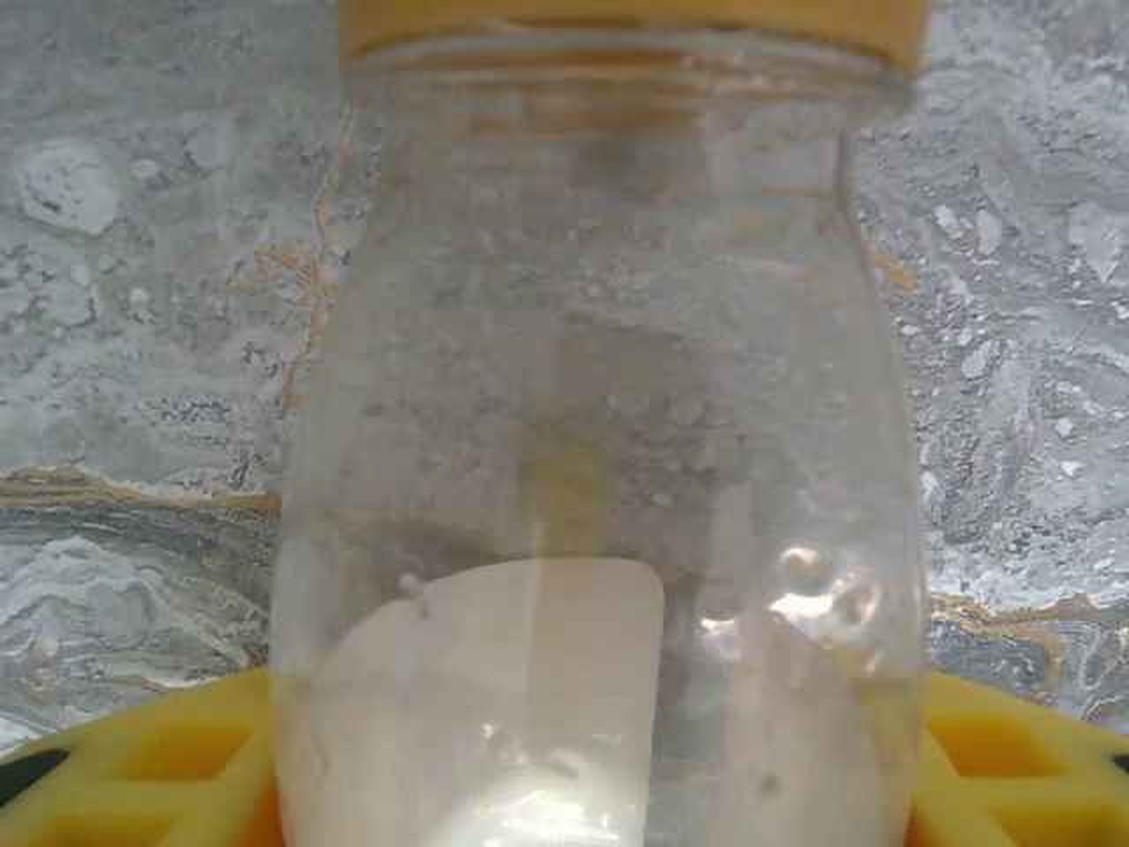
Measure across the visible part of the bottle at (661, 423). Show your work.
True span ~ 8.1 cm
Endpoints: (301, 422), (910, 424)
Apparent span = sqrt((910 - 301)**2 + (424 - 422)**2) = 609 px
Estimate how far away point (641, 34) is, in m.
0.070
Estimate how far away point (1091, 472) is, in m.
0.101
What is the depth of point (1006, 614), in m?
0.107
